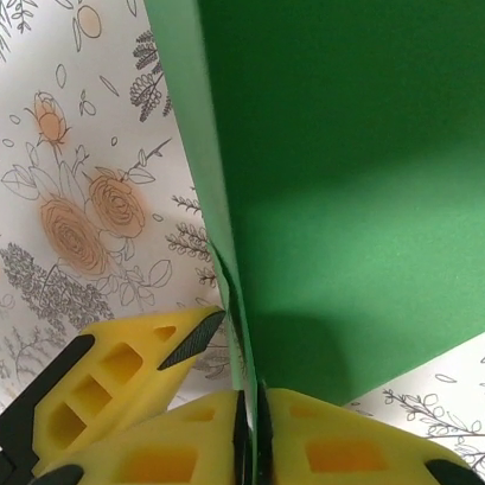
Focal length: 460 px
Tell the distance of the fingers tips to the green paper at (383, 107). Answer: 70mm
